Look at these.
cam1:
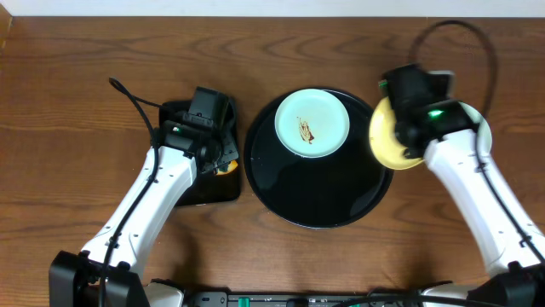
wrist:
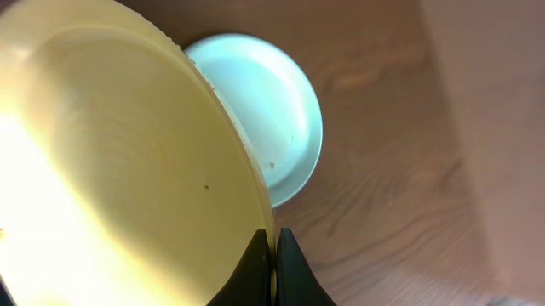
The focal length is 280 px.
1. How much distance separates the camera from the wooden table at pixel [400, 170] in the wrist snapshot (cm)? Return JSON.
{"result_cm": 42.9}
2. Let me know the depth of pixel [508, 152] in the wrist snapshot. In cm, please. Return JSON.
{"result_cm": 46.6}
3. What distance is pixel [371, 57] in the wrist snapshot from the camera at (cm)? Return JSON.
{"result_cm": 42.3}
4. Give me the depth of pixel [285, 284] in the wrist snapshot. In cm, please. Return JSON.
{"result_cm": 6.3}
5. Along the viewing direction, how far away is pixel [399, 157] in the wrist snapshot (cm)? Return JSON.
{"result_cm": 43.1}
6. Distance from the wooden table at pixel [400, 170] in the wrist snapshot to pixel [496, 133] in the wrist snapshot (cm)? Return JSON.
{"result_cm": 20.1}
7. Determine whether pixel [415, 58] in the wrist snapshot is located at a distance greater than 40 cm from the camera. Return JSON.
{"result": true}
